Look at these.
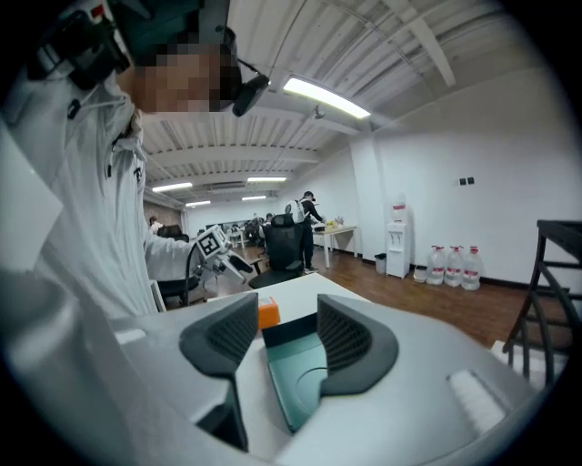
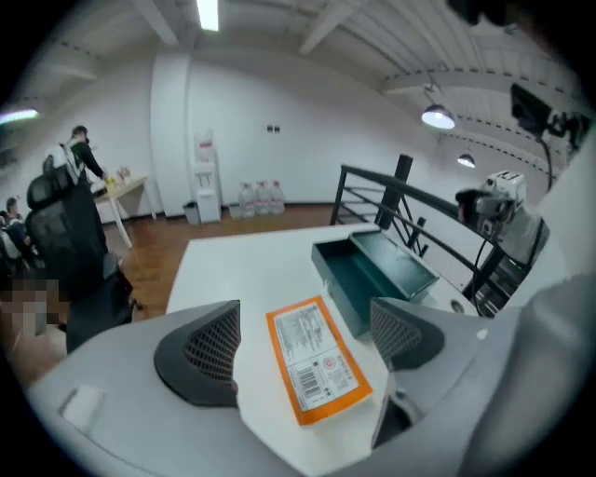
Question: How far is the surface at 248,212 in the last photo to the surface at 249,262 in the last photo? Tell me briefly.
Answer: roughly 184 cm

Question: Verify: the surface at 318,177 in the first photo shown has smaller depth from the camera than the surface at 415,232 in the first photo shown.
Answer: No.

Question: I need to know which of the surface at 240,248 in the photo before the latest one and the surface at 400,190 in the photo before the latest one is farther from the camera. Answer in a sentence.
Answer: The surface at 240,248 in the photo before the latest one is the more distant one.

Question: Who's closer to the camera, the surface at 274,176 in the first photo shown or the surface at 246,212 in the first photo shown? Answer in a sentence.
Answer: I'd say the surface at 274,176 in the first photo shown.

